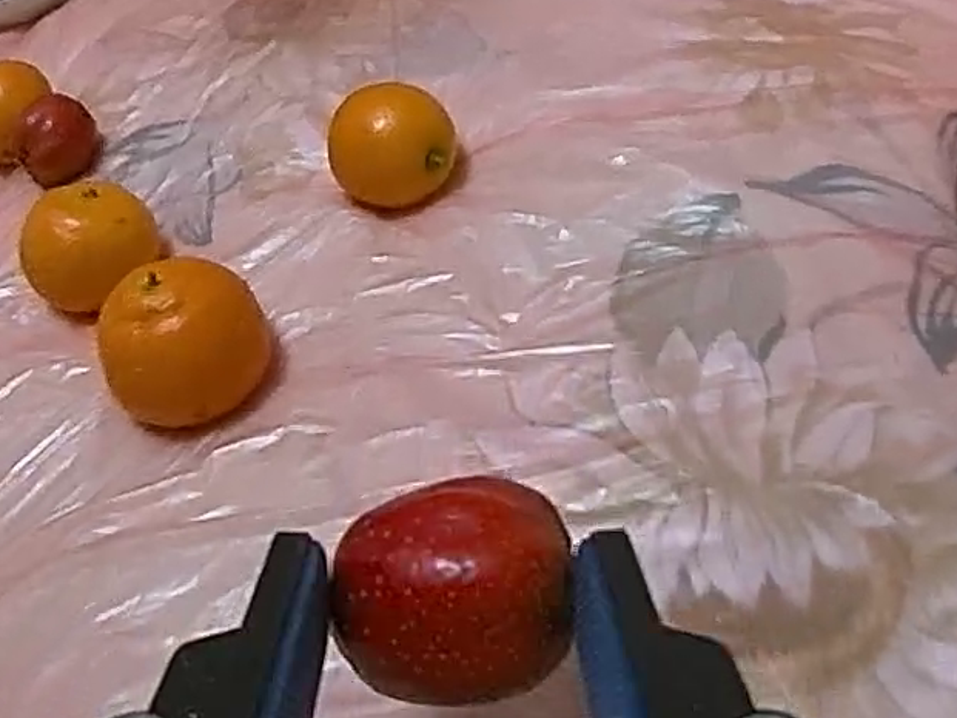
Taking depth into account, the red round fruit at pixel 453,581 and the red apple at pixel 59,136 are 26.8 cm apart.
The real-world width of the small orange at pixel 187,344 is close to 4.3 cm.
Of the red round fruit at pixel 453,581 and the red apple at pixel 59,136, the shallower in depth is the red round fruit.
